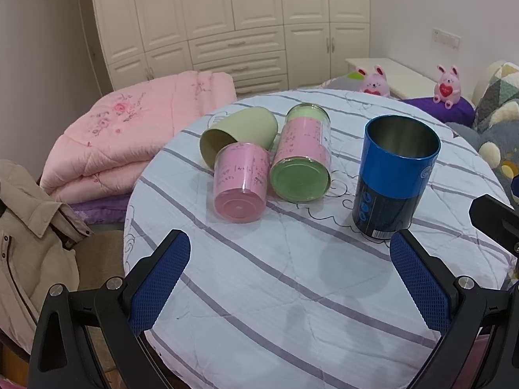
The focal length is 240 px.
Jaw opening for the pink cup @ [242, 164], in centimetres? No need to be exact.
6 cm
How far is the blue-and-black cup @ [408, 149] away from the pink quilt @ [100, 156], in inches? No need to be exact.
38 in
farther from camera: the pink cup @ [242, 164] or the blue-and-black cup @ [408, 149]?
the pink cup
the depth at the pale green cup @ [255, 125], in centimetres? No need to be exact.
31 cm
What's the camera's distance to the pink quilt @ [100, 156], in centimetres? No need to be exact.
71 cm
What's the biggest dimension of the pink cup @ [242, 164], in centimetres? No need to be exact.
9 cm
